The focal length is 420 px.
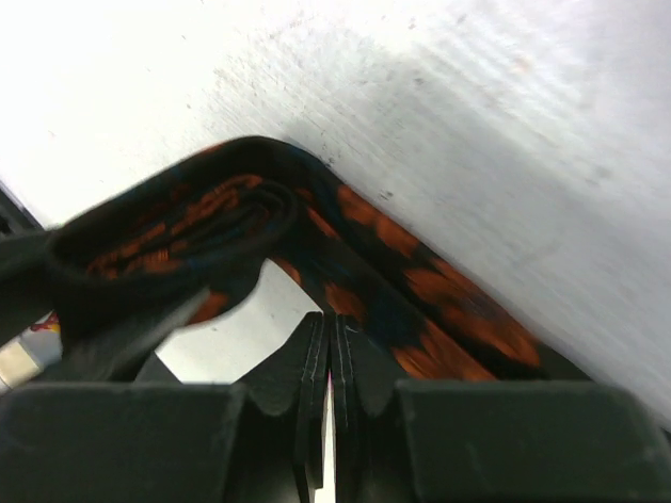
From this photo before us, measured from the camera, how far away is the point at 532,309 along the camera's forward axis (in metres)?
0.121

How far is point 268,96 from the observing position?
14.4 centimetres

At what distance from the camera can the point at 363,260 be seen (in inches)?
5.72

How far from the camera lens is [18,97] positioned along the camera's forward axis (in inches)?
10.77

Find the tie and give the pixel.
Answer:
[441,294]

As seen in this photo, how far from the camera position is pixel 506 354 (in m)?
0.127

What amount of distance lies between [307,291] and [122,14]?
0.138m

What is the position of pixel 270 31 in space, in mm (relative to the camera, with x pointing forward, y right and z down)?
(131, -21, -69)

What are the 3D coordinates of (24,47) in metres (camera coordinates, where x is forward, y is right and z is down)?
(0.236, -0.178, -0.117)

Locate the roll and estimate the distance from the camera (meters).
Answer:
(195,237), 0.130 meters

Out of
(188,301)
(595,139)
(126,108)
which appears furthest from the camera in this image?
(126,108)

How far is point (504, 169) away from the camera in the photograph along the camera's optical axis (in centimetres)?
10.8

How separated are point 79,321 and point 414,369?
104 mm

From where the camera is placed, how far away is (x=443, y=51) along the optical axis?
0.103 meters

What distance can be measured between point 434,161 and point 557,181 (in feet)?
0.105

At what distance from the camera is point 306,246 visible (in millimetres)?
156

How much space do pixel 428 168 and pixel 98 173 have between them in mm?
217

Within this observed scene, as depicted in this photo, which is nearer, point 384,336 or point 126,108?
point 384,336

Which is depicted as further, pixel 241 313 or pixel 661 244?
pixel 241 313
